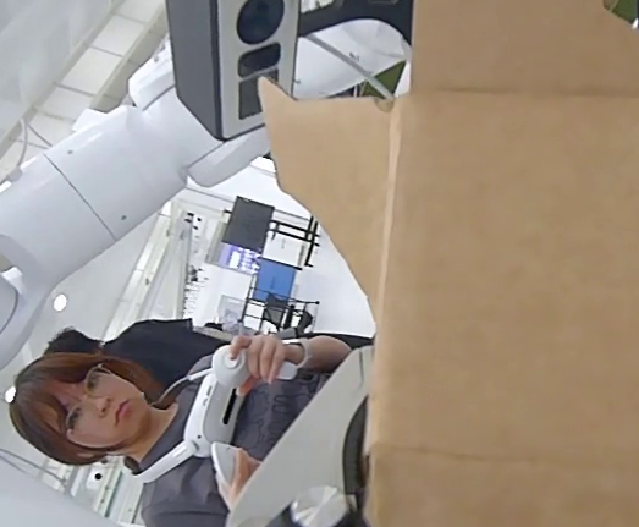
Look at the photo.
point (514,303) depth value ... 75 mm.
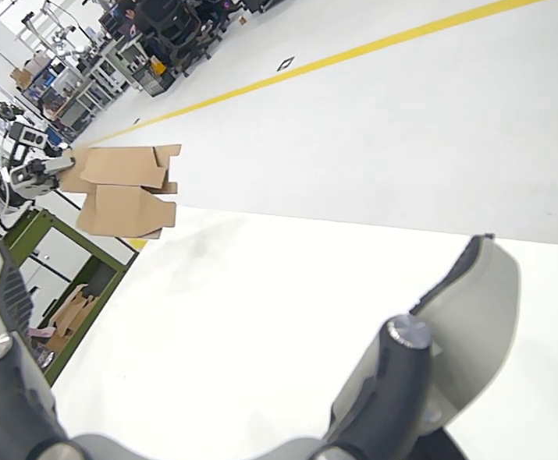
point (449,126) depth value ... 1403 mm.
